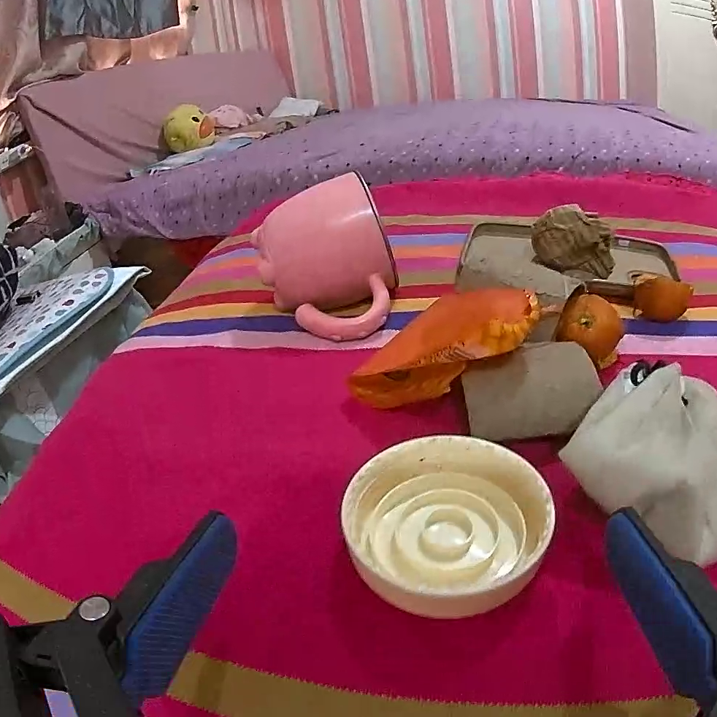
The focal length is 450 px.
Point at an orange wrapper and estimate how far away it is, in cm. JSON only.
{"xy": [447, 347], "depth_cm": 16.8}
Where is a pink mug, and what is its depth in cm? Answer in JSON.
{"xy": [331, 252], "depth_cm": 23.6}
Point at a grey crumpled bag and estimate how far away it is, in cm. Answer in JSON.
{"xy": [673, 464], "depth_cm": 11.9}
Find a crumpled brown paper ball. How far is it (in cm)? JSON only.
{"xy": [567, 242], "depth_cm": 26.0}
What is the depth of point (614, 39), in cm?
195.6
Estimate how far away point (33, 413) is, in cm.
42.3
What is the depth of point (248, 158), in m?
1.141
